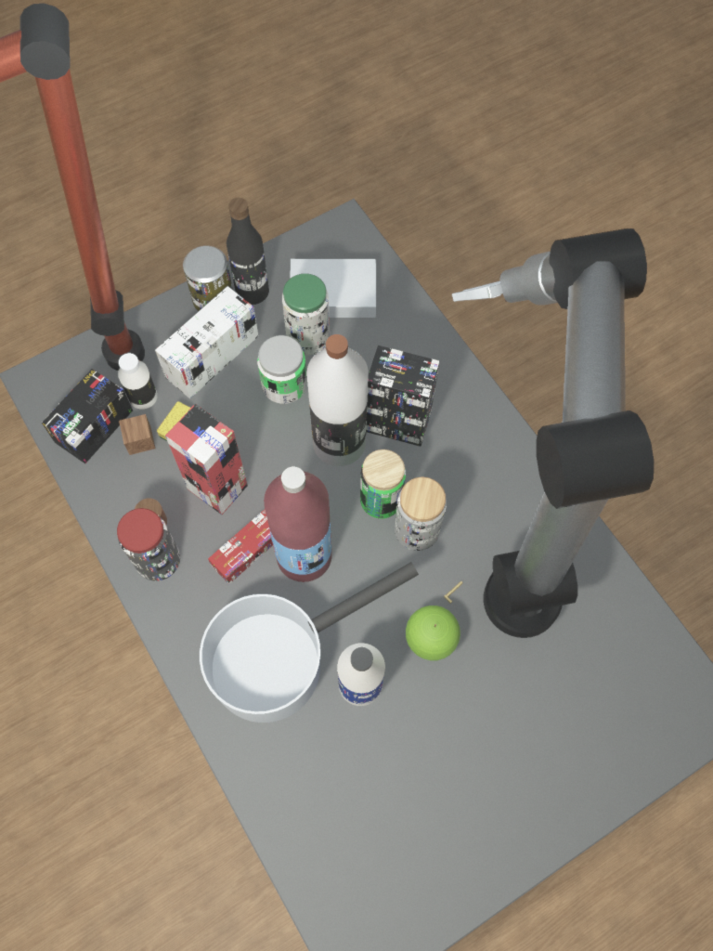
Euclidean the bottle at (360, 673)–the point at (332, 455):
0.39 metres
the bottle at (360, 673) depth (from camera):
1.26 metres
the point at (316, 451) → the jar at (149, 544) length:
0.34 metres
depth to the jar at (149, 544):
1.33 metres
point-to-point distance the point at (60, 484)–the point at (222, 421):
0.28 metres
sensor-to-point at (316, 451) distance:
1.54 metres
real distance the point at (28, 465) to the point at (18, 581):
0.29 metres
